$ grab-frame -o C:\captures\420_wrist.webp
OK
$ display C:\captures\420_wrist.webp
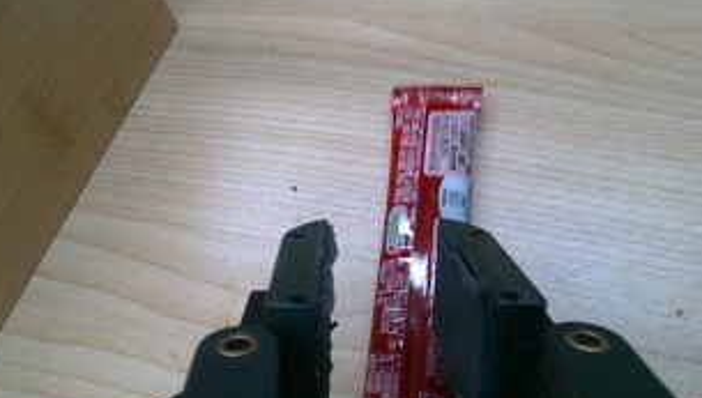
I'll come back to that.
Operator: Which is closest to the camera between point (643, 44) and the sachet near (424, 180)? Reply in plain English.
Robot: The sachet near (424, 180) sits closer.
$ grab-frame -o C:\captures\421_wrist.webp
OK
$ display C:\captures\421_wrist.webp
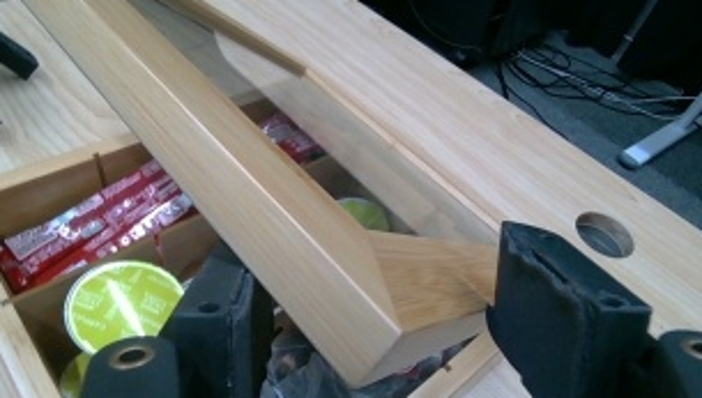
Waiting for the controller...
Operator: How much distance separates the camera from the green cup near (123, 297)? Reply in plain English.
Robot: Around 22.4cm.
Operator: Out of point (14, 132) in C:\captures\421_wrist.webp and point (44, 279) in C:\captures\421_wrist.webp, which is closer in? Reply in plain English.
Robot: Closer: point (44, 279) in C:\captures\421_wrist.webp
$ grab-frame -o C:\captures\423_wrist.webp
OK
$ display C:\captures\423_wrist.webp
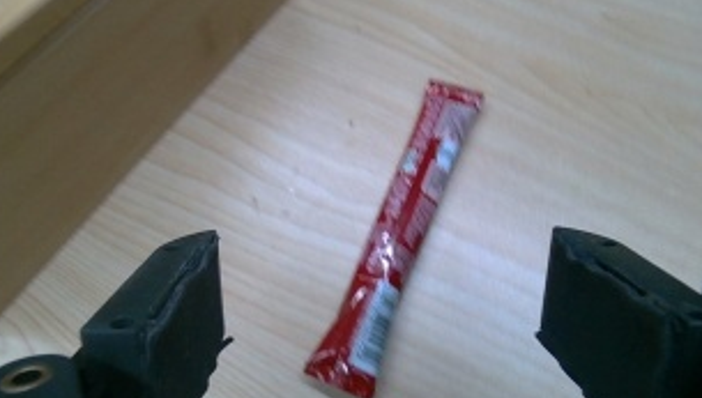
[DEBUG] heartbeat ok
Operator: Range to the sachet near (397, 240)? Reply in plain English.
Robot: Estimated at 20.4cm.
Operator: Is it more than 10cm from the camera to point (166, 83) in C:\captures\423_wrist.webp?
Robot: yes
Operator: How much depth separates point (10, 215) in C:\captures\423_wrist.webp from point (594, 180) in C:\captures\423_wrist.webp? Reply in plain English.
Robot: It's 4.4cm farther away.
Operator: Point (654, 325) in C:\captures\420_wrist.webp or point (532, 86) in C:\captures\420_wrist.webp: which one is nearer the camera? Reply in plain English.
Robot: Point (654, 325) in C:\captures\420_wrist.webp is the nearer one.
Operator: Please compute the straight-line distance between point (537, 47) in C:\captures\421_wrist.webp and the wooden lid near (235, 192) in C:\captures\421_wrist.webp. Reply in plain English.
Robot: Straight line: 218.5cm.
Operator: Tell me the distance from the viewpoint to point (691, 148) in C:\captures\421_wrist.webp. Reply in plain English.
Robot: I'd say 173.1cm.
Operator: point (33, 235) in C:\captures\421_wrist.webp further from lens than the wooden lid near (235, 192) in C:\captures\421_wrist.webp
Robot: yes
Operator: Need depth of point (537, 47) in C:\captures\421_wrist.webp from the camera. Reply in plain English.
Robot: Roughly 204.1cm from the viewpoint.
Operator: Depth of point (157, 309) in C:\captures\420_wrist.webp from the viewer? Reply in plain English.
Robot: I'd say 14.3cm.
